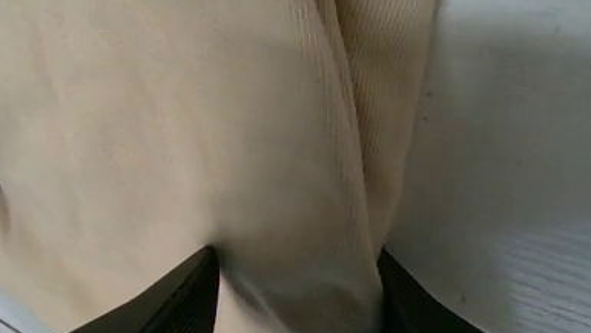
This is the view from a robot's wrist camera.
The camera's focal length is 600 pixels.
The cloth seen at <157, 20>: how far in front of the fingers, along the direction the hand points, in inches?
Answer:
0.8 in
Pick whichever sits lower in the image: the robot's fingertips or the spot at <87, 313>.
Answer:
the spot at <87, 313>
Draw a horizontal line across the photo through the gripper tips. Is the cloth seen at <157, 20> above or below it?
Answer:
above
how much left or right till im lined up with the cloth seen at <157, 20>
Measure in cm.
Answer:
left by 2.6 cm
